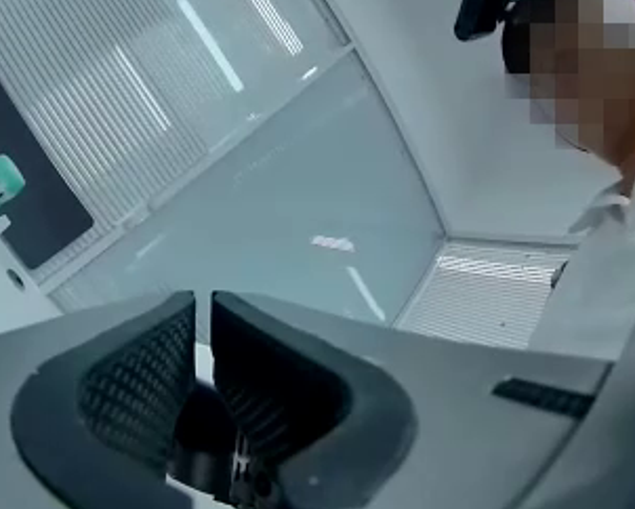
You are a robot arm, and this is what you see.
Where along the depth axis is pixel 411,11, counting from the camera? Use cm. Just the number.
154
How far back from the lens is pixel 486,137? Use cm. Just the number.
191
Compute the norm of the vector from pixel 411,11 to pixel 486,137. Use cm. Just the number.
88
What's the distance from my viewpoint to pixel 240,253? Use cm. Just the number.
117
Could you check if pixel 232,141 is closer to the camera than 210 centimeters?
Yes
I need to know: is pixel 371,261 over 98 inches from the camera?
No
